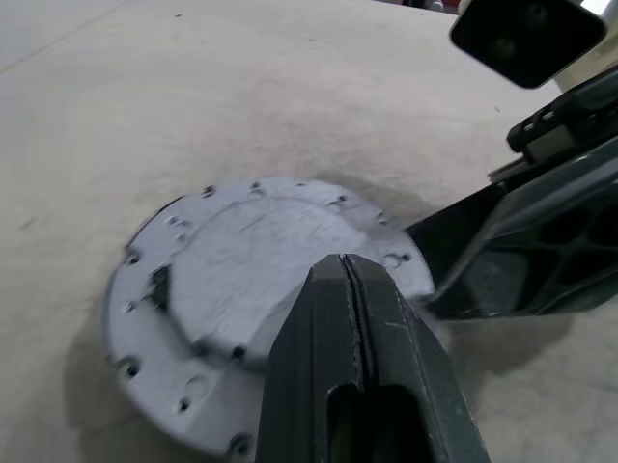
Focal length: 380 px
I need the actual distance from pixel 72,201 to the lid at 242,261, not the on-screen one. Report lengths in cm. Digits only. Answer: 9.6
Looking at this photo, is pixel 481,414 or pixel 173,134 farther from where the picture was taken? Answer: pixel 173,134
I'd like the distance from the camera to the lid at 242,261. Report lengths in cm. Digits only. Answer: 11.0
